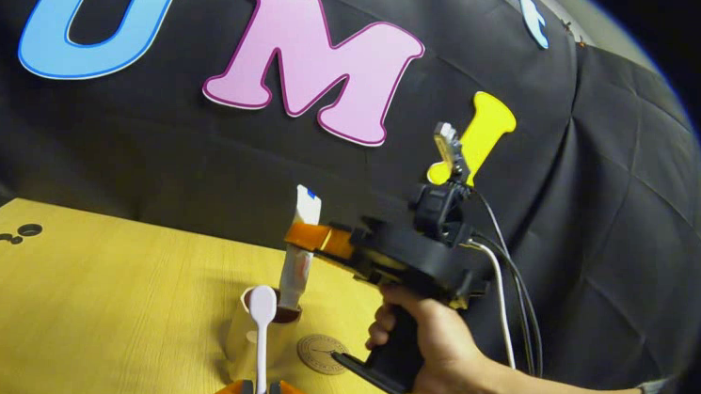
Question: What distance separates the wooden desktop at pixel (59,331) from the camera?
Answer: about 8 inches

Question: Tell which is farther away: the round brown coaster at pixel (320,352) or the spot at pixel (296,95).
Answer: the spot at pixel (296,95)

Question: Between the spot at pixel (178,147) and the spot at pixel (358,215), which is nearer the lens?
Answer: the spot at pixel (178,147)

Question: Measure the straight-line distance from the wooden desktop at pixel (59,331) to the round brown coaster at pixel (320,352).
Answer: about 15 inches

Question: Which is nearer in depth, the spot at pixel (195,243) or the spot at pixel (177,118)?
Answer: the spot at pixel (177,118)

